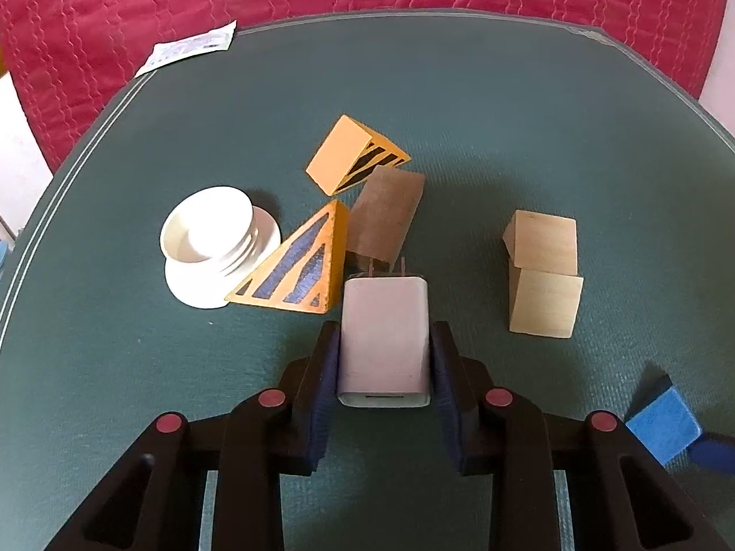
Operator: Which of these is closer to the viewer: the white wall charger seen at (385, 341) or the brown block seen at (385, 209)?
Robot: The white wall charger
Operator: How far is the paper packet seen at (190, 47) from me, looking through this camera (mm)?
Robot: 386mm
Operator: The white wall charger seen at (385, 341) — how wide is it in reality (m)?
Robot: 0.029m
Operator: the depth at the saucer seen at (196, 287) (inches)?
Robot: 5.6in
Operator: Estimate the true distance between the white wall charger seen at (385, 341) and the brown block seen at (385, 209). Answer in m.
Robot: 0.072m
